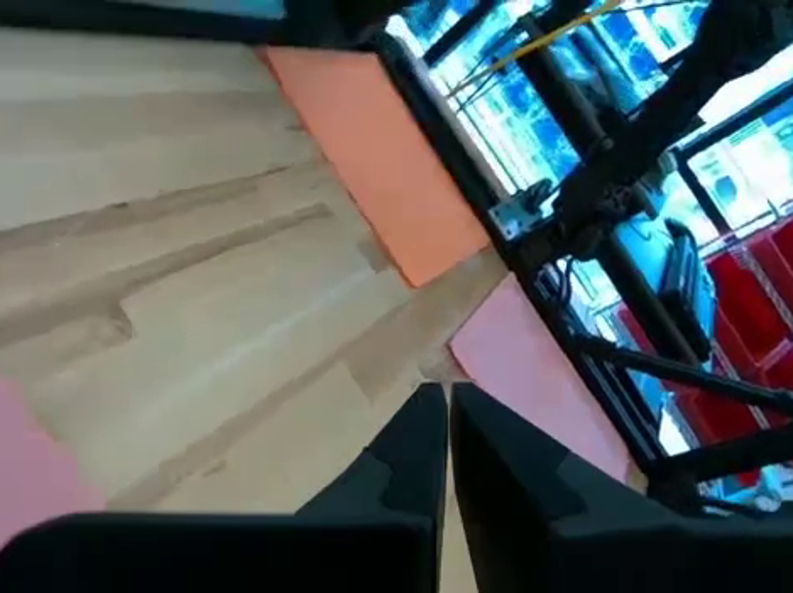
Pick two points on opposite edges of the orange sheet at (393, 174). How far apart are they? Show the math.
Physical size: about 30.6 cm
Edges: (315, 51), (452, 266)
Size in the image = sqrt((452 - 315)^2 + (266 - 51)^2) = 255 px
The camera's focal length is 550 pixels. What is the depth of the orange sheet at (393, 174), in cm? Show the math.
Distance = focal length * physical size / size in the image = 550 * 30.6 / 255 = 66.0 cm
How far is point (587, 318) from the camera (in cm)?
79.9
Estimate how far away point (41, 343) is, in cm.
29.8
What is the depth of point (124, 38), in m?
0.449
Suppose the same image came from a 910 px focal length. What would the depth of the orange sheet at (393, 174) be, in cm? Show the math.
Distance = focal length * physical size / size in the image = 910 * 30.6 / 255 = 109.2 cm
